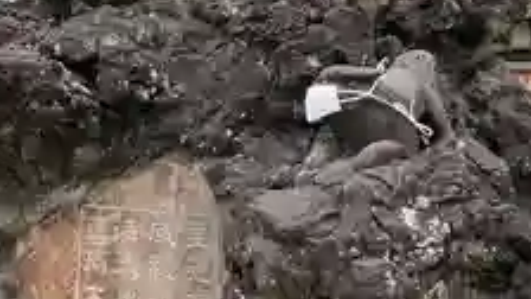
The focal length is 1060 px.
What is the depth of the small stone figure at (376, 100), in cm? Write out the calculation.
Endpoints: (304, 120), (442, 93)
Physical size ≈ 31.3 cm
Apparent size = √((442 - 304)² + (120 - 93)²) = 141 px
Distance = focal length · physical size / apparent size = 1060 · 31.3 / 141 = 235.3 cm
